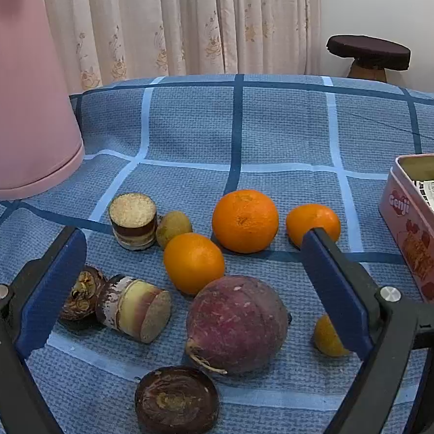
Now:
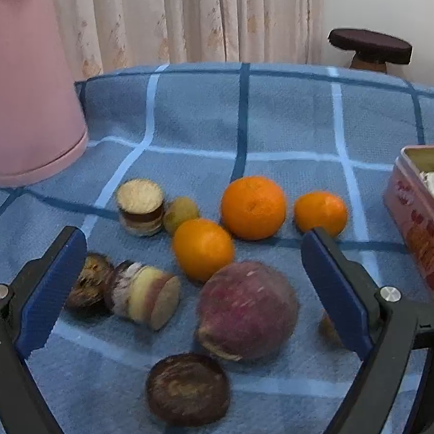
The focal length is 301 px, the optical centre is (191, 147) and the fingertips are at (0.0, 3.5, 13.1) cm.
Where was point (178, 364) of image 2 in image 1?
[167, 377]
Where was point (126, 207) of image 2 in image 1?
[118, 221]
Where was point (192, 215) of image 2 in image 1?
[183, 229]
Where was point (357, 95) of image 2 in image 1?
[352, 104]
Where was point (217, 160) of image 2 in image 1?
[210, 173]
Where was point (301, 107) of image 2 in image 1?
[295, 117]
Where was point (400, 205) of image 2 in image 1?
[395, 215]
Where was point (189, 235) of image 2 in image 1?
[179, 249]
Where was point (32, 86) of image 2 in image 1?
[27, 101]
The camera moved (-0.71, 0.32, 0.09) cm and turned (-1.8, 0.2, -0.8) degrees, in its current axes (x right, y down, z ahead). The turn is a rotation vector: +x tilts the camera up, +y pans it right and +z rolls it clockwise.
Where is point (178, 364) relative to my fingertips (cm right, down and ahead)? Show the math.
In image 1: (167, 377)
Lens distortion: too large to triangulate
Depth ≈ 10.9 cm
Right of the camera ≈ -0.6 cm
Down from the camera ≈ 9.7 cm
Offset = (right, down, depth) - fingertips = (-0.6, 9.7, 10.9) - (0.0, 3.5, 13.1) = (-0.6, 6.2, -2.2) cm
Between the fingers? no
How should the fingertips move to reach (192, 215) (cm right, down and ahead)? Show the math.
In image 1: (183, 229)
Lens distortion: small
Without the rotation = (183, 229) rotated by (1.8, -0.2, 0.8) degrees = (181, 219)
Parallax in x = 181 - 192 = -11 px
Pixels from centre = 181 - 191 = -10 px
Depth = (focal length * move right - pixels from centre * move ahead) / parallax = (301 * (-0.71) - (-10) * 0.09) / (-11) = (-213.71 - (-0.9)) / (-11) = -212.81 / (-11) = 19.3 cm
Right of the camera = (x - centre x) * depth / focal length = (192 - 191) * 19.3 / 301 = 0.1 cm
Down from the camera = (y - centre y) * depth / focal length = (215 - 147) * 19.3 / 301 = 4.4 cm
Offset = (right, down, depth) - fingertips = (0.1, 4.4, 19.3) - (0.0, 3.5, 13.1) = (0.1, 0.9, 6.2) cm
Between the fingers? no
